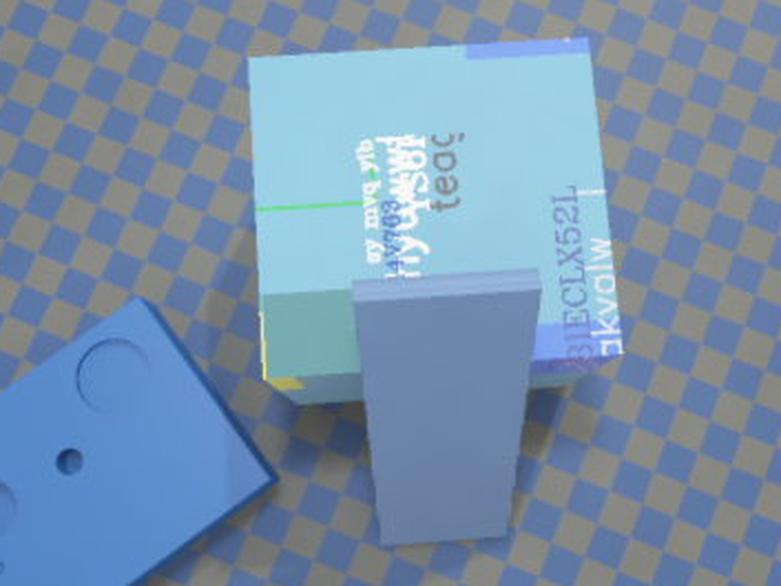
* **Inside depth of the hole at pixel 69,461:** 1 centimetre
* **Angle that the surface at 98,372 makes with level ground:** 0°
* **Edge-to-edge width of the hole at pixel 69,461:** 1 centimetre
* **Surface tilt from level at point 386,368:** 60°
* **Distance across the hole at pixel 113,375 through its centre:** 3 centimetres
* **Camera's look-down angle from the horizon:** 77°
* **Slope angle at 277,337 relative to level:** 0°
